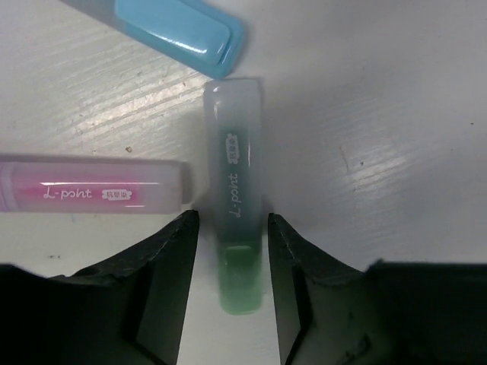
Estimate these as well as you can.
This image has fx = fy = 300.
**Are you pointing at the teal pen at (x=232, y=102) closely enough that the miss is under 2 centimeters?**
no

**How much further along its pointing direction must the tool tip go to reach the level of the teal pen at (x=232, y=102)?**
roughly 2.8 centimeters

